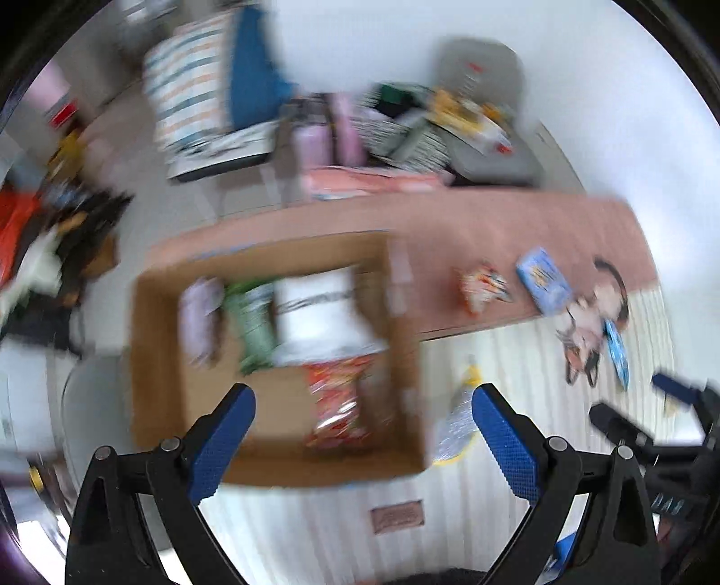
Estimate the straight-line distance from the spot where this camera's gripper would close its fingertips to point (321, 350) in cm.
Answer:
17.6

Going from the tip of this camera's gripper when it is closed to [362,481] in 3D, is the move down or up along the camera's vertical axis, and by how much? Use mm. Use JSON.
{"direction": "down", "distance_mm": 121}

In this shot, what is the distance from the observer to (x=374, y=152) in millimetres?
806

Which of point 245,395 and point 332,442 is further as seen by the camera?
point 332,442

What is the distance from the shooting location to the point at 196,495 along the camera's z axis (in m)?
0.055

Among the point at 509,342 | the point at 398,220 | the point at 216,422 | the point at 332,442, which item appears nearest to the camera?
the point at 216,422

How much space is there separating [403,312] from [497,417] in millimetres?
189

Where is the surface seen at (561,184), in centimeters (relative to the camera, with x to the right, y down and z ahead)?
(71.1, -43.2, 72.2)

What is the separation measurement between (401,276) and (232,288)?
212 mm

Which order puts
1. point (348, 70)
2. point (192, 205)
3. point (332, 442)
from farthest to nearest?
point (192, 205) > point (348, 70) > point (332, 442)

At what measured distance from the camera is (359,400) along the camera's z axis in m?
0.326

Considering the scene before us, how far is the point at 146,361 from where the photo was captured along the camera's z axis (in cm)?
26.3

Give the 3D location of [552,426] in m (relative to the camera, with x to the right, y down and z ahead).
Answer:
(0.295, 0.188, 0.322)

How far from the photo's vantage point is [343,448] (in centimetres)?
30.6

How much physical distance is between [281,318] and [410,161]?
0.768 m

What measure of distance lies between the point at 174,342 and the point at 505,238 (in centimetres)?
53.2

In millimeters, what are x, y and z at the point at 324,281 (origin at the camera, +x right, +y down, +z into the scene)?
(-42, -26, 306)

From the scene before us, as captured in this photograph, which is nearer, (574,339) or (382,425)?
(382,425)

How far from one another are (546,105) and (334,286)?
107.9 cm

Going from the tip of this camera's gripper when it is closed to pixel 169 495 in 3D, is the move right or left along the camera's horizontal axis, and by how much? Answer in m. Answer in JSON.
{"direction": "left", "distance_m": 0.048}

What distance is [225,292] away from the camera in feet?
1.054

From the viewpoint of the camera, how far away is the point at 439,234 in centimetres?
39.2

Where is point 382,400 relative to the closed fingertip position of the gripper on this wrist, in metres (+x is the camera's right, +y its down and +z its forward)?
(0.025, 0.081, 0.194)

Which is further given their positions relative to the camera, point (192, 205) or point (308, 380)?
point (192, 205)

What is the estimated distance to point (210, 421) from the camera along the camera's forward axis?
0.256 feet

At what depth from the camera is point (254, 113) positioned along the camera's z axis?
0.692 m

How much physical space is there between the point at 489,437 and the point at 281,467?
25.6 centimetres
